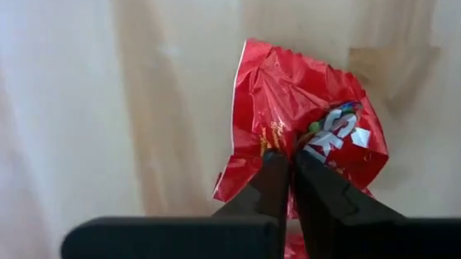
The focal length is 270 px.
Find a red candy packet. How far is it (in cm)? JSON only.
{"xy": [296, 95], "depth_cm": 9.7}
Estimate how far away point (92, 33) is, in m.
0.098
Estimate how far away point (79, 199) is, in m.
0.116
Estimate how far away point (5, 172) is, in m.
0.110
